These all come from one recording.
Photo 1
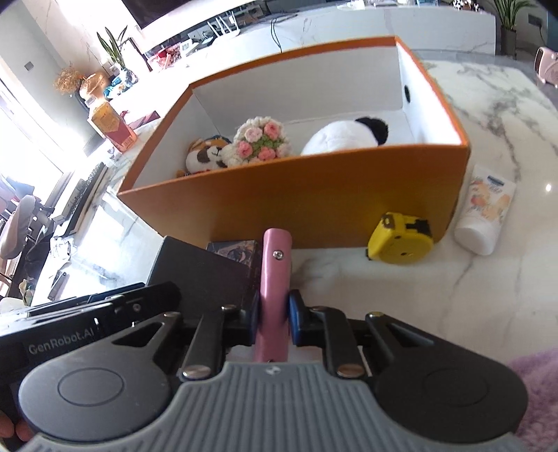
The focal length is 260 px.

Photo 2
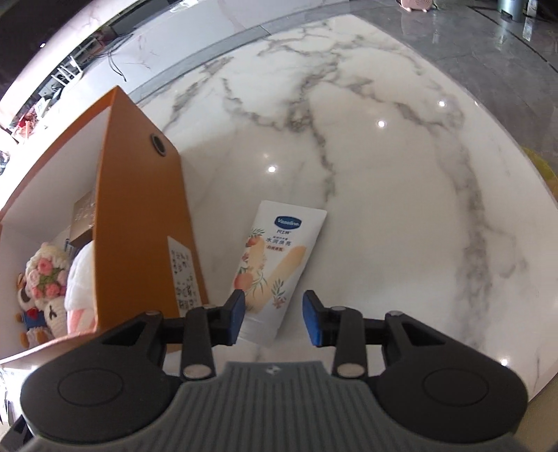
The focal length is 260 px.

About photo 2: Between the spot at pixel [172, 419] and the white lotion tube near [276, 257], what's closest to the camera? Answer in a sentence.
Out of the spot at pixel [172, 419] and the white lotion tube near [276, 257], closest to the camera is the spot at pixel [172, 419].
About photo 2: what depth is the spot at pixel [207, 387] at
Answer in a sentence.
The spot at pixel [207, 387] has a depth from the camera of 4.9 cm.
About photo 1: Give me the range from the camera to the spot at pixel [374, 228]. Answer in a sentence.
In camera coordinates, the spot at pixel [374, 228] has a depth of 20.4 cm.
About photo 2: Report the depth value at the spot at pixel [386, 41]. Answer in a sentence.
The spot at pixel [386, 41] has a depth from the camera of 27.6 cm.
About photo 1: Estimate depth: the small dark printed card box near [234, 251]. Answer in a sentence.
Seen from the camera, the small dark printed card box near [234, 251] lies at a depth of 25.1 cm.
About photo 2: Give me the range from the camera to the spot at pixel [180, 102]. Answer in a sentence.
The camera sees the spot at pixel [180, 102] at a depth of 33.1 cm.
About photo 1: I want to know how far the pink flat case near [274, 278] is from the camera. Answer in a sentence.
Seen from the camera, the pink flat case near [274, 278] lies at a depth of 12.9 cm.
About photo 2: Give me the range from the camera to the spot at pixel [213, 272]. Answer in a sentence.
The range from the camera to the spot at pixel [213, 272] is 21.7 cm.
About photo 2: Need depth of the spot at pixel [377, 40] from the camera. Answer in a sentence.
The camera is separated from the spot at pixel [377, 40] by 28.0 cm.
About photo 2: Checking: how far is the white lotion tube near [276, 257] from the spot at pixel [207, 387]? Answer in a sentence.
The actual distance between the white lotion tube near [276, 257] and the spot at pixel [207, 387] is close to 13.9 cm.
